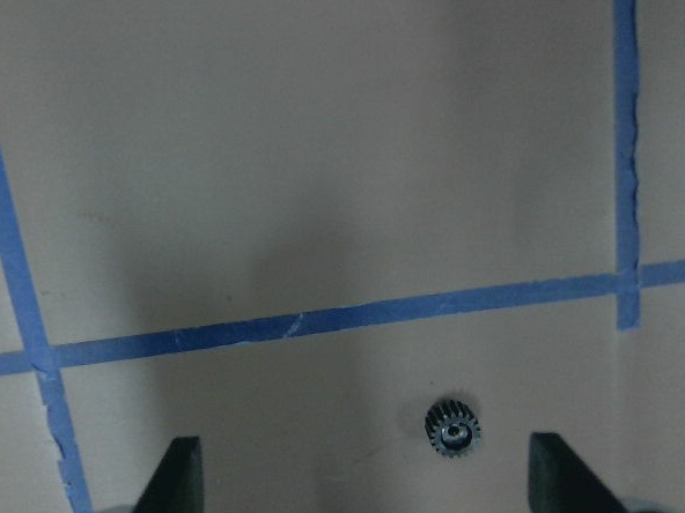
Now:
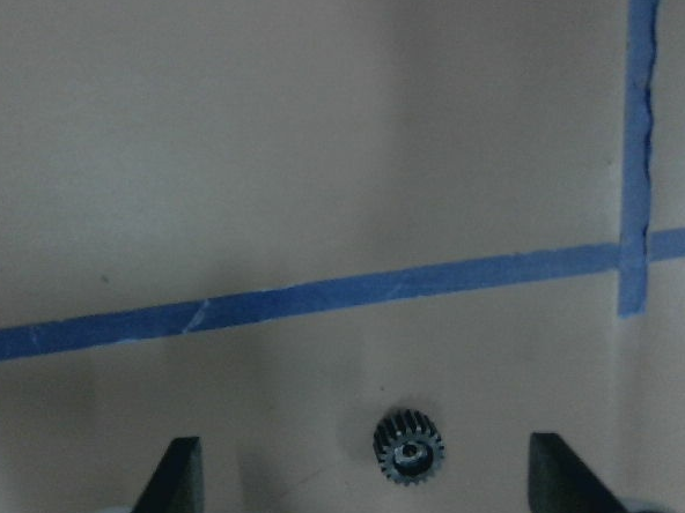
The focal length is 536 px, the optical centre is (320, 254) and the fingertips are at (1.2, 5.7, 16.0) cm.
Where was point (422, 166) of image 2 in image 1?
[461, 217]
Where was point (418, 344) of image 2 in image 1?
[459, 349]
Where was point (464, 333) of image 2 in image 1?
[495, 341]
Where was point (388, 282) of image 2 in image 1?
[435, 302]
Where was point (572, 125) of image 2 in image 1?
[574, 186]
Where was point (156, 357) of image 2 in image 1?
[263, 355]
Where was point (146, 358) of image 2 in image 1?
[256, 356]
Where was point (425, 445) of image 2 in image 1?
[465, 426]
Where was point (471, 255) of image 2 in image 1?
[499, 282]
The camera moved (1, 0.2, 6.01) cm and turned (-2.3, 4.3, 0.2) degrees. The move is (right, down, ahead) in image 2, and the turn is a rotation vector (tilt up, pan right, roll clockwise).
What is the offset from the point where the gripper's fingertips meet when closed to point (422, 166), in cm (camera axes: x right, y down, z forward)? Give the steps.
Same point in image 1: (461, 217)
Lens distortion: small
Without the rotation = (461, 217) rotated by (2.3, -4.3, -0.2) degrees = (419, 196)
Shift in y = 196 - 166 = 30 px
Pixels from centre = 196 - 254 = -58 px
Depth = (focal length * move down - pixels from centre * move ahead) / shift = (536 * 0.2 - (-58) * 6.01) / 30 = (107.2 - (-348.58)) / 30 = 455.78 / 30 = 15.2 cm
Right of the camera = (x - centre x) * depth / focal length = (422 - 320) * 15.2 / 536 = 2.9 cm
Down from the camera = (y - centre y) * depth / focal length = (166 - 254) * 15.2 / 536 = -2.5 cm
From the fingertips = (right, down, depth) - fingertips = (2.9, -2.5, 15.2) - (1.2, 5.7, 16.0) = (1.7, -8.2, -0.8) cm
Between the fingers? no
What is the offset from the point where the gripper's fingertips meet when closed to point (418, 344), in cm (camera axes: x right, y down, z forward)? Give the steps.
Same point in image 1: (459, 349)
Lens distortion: small
Without the rotation = (459, 349) rotated by (2.3, -4.3, -0.2) degrees = (416, 325)
Shift in y = 325 - 344 = -19 px
Pixels from centre = 325 - 254 = 71 px
Depth = (focal length * move down - pixels from centre * move ahead) / shift = (536 * 0.2 - 71 * 6.01) / (-19) = (107.2 - 426.71) / (-19) = -319.51 / (-19) = 16.8 cm
Right of the camera = (x - centre x) * depth / focal length = (418 - 320) * 16.8 / 536 = 3.1 cm
Down from the camera = (y - centre y) * depth / focal length = (344 - 254) * 16.8 / 536 = 2.8 cm
From the fingertips = (right, down, depth) - fingertips = (3.1, 2.8, 16.8) - (1.2, 5.7, 16.0) = (1.9, -2.9, 0.8) cm
Between the fingers? no
